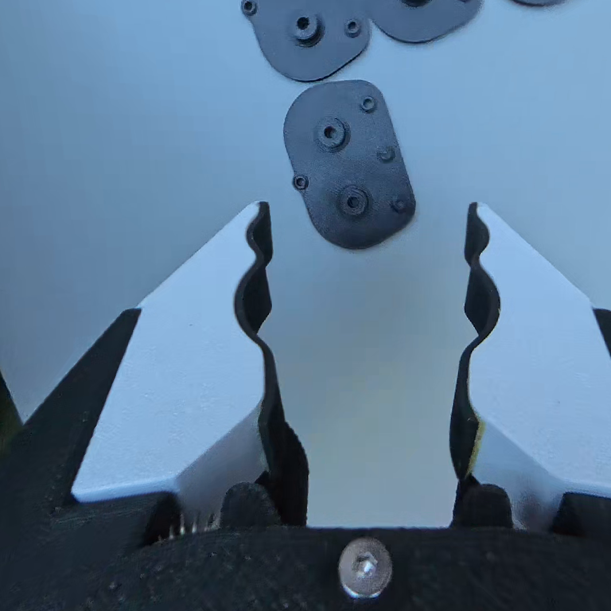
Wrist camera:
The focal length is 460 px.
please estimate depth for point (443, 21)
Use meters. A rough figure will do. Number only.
0.16

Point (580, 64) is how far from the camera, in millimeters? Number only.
158

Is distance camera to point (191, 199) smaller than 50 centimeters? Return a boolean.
True

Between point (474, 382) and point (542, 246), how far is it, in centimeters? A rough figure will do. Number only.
14

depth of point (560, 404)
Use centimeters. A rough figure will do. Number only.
7

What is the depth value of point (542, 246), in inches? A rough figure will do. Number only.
7

